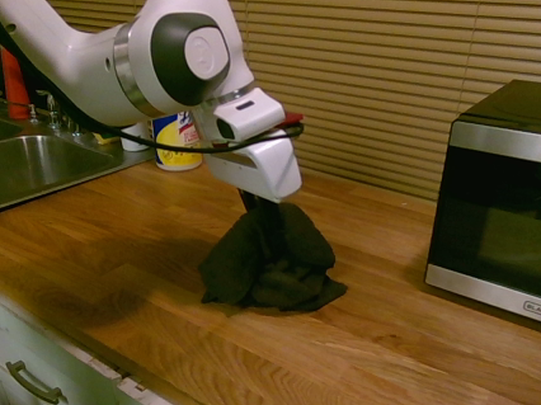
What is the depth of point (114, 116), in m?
0.51
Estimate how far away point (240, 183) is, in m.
0.64
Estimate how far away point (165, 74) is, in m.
0.46
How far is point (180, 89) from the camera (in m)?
0.47
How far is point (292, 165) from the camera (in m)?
0.56
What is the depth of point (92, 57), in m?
0.48
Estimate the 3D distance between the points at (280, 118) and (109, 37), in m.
0.19
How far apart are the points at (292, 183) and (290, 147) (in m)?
0.04
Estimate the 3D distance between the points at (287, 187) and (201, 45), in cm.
17.0
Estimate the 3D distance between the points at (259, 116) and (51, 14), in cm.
22.1
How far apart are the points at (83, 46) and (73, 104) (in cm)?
5.8
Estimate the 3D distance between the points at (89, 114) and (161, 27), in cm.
12.7
